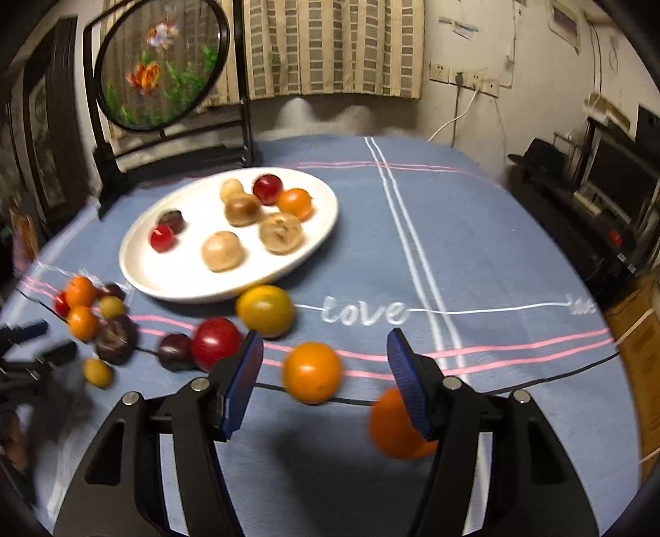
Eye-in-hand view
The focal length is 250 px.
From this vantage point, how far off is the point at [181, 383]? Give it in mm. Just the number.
151
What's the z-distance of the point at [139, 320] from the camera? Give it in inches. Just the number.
7.5
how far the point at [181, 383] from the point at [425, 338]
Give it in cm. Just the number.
18.2
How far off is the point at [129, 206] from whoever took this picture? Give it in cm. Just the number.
36.1
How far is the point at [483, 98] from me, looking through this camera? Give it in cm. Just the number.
75.1
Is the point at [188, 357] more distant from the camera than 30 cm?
no
